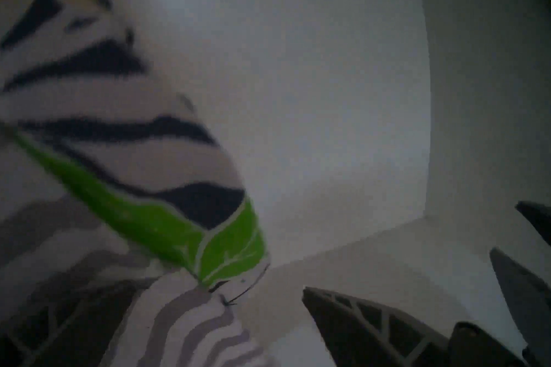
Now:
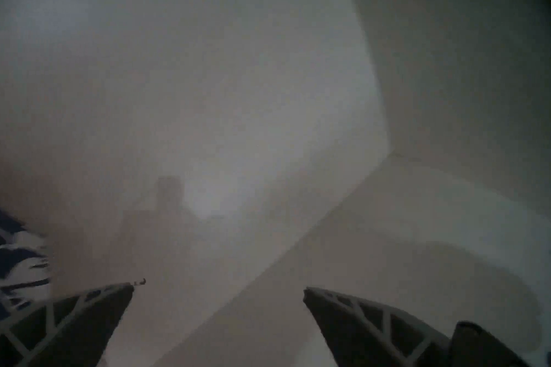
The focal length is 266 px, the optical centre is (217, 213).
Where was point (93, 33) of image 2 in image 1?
[228, 17]
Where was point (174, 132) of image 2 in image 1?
[253, 110]
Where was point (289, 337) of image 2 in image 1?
[275, 316]
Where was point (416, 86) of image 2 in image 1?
[461, 153]
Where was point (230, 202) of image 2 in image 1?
[273, 186]
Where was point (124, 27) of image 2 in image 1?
[250, 22]
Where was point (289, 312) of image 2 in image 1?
[283, 298]
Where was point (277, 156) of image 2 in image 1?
[324, 165]
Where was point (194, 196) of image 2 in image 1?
[247, 167]
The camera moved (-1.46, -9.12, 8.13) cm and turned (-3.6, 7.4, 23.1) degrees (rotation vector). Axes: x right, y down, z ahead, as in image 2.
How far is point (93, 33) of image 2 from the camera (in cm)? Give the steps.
Match in image 1: (228, 17)
Lens distortion: too large to triangulate
Estimated depth ~ 26.3 cm
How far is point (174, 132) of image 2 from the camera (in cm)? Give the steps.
Match in image 1: (253, 110)
Lens distortion: small
Corrected for the turn = (253, 110) rotated by (3.6, -7.4, -23.1) degrees = (172, 91)
Disparity in y = 91 - 132 = -41 px
Pixels from centre = 91 - 213 = -122 px
Depth = (focal length * move down - pixels from centre * move ahead) / disparity = (266 * (-9.12) - (-122) * 8.13) / (-41) = (-2425.92 - (-991.86)) / (-41) = -1434.06 / (-41) = 35.0 cm
